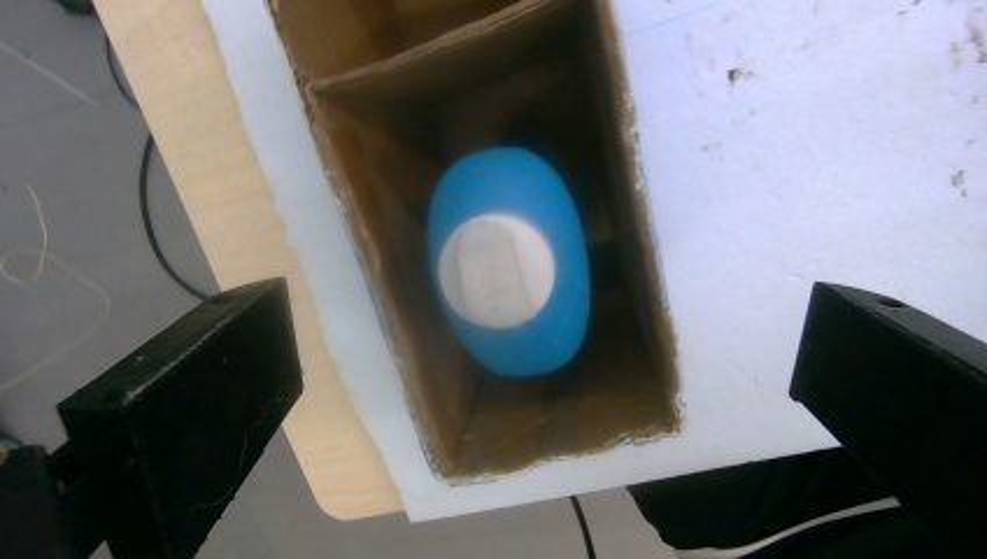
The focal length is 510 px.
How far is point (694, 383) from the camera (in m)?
0.34
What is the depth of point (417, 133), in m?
0.27
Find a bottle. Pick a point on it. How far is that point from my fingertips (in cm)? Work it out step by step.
Where the fingertips would meet: pixel (537, 313), depth ≈ 11.4 cm
Bottle: pixel (508, 273), depth ≈ 13.8 cm
Forward = object depth - fingertip depth = 13.8 - 11.4 = 2.4 cm
Right of the fingertips ≈ -0.6 cm
Down from the fingertips ≈ -0.9 cm
Total distance = sqrt(forward^2 + right^2 + down^2) = sqrt(2.4^2 + (-0.6)^2 + (-0.9)^2) = 2.6 cm
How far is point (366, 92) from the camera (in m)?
0.20
